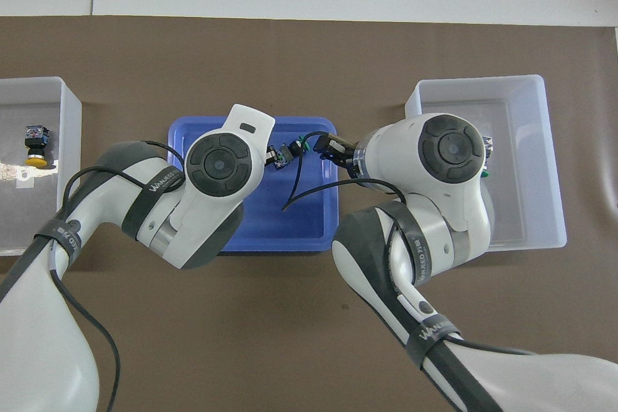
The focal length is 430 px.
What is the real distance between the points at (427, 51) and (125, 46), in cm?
65.1
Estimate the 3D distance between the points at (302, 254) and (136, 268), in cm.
33.3
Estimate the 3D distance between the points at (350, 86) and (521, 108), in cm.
34.9
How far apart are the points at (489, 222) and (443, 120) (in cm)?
13.0
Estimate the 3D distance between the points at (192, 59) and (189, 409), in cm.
70.7
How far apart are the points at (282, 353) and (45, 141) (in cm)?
63.4
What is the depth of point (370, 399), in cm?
82.4
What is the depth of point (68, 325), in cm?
39.3
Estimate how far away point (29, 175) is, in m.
0.867
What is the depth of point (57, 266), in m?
0.426
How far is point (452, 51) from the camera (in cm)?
92.6
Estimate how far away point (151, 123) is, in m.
0.894
